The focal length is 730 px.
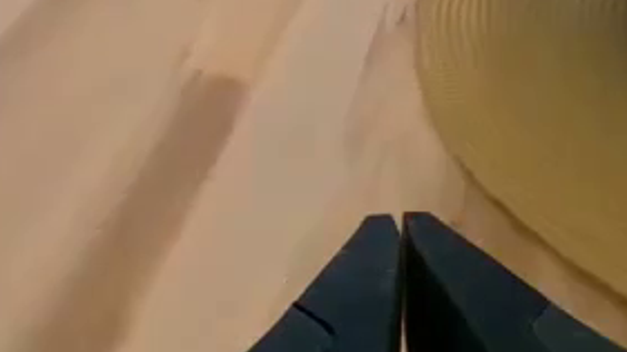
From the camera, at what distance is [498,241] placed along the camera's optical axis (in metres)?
0.266

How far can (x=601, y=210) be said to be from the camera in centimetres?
27.4

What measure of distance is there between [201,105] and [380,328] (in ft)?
0.852

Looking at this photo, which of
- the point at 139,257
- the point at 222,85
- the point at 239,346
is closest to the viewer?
the point at 239,346

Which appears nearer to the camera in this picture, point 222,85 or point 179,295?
point 179,295

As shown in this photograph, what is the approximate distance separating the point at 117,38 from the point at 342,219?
159 mm

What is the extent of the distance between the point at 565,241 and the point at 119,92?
0.200m

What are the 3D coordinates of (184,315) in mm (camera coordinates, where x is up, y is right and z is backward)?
(-46, -43, -247)

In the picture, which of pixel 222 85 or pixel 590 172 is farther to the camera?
pixel 222 85

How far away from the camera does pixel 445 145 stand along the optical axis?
30.0 centimetres

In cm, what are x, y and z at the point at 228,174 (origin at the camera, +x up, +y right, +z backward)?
(0.1, -3.4, -29.1)

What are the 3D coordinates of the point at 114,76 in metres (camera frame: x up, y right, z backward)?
(0.046, -0.092, -0.335)

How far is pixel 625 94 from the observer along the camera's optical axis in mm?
319

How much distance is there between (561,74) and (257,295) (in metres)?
0.178

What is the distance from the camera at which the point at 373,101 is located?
0.321 meters

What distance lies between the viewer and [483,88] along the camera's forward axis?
32.5 centimetres

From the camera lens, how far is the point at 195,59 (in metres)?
0.343

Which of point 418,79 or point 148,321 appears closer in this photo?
point 148,321

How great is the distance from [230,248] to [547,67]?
174 mm

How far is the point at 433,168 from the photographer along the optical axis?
0.292 m

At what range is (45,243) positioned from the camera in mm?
268

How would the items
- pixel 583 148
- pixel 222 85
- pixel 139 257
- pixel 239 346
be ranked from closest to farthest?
pixel 239 346
pixel 139 257
pixel 583 148
pixel 222 85

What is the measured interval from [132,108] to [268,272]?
0.110 meters
